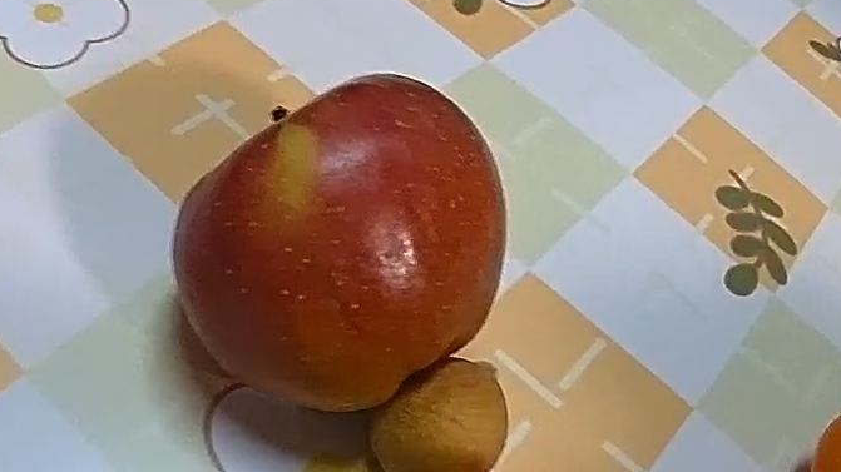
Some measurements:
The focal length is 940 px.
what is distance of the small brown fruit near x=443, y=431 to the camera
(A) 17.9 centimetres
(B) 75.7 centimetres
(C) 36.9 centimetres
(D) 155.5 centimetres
A
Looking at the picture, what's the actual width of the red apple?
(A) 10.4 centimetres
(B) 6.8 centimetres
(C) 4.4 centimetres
B
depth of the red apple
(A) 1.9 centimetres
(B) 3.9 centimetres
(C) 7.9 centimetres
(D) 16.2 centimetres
D
